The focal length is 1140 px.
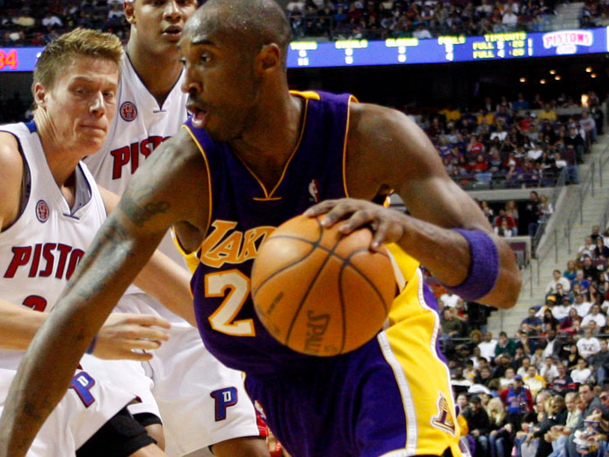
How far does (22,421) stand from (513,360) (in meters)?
14.5

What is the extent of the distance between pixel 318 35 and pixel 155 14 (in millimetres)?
24095

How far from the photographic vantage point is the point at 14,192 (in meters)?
3.56

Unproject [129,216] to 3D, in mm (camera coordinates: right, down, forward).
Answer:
(-428, -29, 2780)

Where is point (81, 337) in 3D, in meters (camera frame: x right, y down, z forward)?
(-0.53, 0.26, 2.71)

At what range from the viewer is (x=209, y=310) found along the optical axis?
9.82 ft

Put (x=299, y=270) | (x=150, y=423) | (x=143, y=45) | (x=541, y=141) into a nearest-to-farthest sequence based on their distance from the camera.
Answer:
(x=299, y=270) → (x=150, y=423) → (x=143, y=45) → (x=541, y=141)

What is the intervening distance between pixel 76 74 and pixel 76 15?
2686 cm

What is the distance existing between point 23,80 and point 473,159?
12379mm

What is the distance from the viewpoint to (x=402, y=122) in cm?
285

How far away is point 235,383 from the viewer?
435 centimetres

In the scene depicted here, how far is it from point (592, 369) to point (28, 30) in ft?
62.3

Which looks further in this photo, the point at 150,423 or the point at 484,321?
the point at 484,321

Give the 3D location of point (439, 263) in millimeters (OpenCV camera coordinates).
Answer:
(287, 74, 2414)

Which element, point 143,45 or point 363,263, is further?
point 143,45

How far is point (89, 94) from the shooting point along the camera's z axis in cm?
374

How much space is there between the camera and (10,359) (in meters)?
3.69

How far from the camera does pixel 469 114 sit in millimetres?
29549

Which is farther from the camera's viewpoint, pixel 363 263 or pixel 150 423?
pixel 150 423

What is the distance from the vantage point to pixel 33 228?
145 inches

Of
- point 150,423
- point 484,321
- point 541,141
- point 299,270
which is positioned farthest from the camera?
point 541,141

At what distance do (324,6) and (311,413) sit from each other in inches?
1071

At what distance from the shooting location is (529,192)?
2471 centimetres
